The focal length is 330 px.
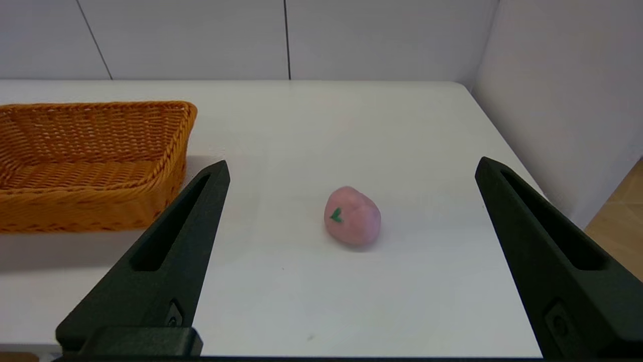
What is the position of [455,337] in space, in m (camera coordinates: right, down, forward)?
(0.114, 0.134, 0.278)

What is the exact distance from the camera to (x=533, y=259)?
0.09 metres

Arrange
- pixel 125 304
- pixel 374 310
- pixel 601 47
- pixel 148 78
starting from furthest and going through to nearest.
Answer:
pixel 148 78 > pixel 601 47 > pixel 374 310 > pixel 125 304

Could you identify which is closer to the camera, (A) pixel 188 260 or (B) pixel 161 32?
(A) pixel 188 260

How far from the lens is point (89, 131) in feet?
1.49

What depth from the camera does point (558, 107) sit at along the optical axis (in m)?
0.42

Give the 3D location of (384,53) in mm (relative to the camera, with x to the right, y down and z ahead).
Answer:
(127, -263, 663)

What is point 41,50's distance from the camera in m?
0.71

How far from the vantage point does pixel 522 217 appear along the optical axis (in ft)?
0.30

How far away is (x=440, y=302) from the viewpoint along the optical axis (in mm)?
303

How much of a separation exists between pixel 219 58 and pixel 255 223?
0.46m

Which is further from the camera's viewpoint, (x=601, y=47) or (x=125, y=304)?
(x=601, y=47)

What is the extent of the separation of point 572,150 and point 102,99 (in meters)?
0.82

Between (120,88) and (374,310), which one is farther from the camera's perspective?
(120,88)

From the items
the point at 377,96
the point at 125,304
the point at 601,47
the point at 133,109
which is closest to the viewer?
the point at 125,304

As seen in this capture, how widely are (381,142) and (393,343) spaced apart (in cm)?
31.5

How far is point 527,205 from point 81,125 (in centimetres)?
54.0

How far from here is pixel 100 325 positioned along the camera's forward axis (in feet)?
0.21

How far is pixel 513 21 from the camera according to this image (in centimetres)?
53.4

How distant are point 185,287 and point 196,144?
1.568 feet

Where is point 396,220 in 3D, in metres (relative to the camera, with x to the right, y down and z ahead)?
(0.087, 0.047, 0.385)

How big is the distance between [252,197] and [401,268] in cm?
20.5

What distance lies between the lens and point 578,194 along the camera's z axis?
1.262 ft
